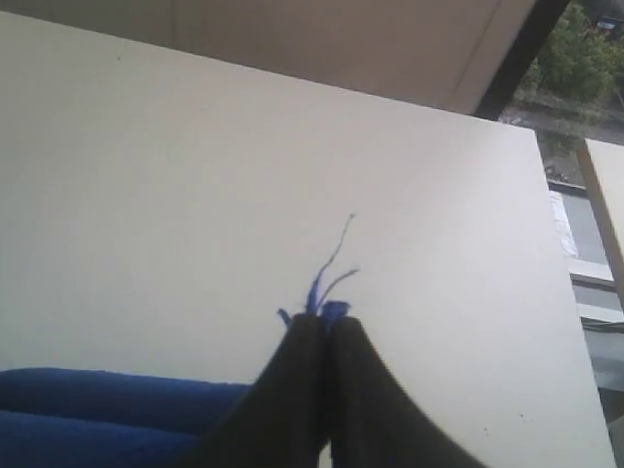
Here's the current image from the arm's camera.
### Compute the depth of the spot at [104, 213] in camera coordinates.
19.9 inches.

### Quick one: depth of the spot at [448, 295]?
20.2 inches.

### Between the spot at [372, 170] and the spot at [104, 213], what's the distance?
11.0 inches.

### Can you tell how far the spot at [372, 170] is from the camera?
23.7 inches.

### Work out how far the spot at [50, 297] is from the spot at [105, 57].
12.8 inches.

